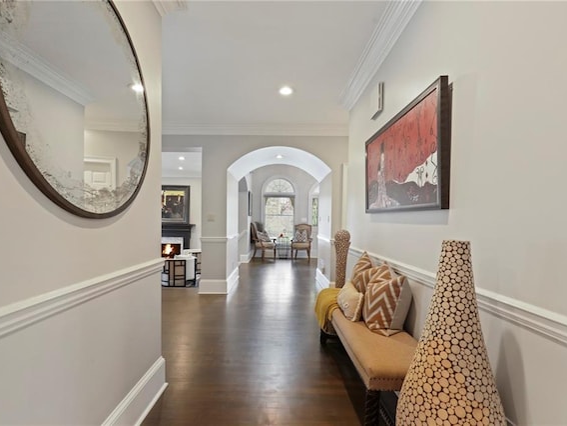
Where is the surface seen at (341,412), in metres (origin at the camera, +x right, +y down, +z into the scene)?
(0.36, 1.23, 1.81)

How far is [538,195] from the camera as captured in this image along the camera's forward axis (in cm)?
96

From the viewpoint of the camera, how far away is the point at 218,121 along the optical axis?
13.8ft

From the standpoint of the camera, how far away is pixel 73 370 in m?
1.13

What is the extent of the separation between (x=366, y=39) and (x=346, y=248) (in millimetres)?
1837

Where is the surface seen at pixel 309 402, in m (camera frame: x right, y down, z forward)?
(0.17, 1.23, 1.89)

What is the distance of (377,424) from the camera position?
5.02ft

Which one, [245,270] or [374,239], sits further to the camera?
[245,270]

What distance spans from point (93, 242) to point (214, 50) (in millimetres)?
1883

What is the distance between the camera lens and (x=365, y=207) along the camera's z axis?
2.70 meters

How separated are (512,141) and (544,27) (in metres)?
0.35

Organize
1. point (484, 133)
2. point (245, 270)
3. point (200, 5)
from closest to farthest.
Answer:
point (484, 133) → point (200, 5) → point (245, 270)

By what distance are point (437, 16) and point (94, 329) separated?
2292 millimetres

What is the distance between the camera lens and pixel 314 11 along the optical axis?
1.94 m

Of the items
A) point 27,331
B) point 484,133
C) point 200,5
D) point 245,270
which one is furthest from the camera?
point 245,270

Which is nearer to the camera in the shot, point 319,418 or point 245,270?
point 319,418

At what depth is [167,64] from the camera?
8.56 feet

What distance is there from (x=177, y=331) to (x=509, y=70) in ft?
10.5

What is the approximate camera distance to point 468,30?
1.32 metres

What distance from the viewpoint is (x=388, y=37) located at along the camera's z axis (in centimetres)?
210

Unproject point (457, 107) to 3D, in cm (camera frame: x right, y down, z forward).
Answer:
(81, -49, 139)

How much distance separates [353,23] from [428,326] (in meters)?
2.00
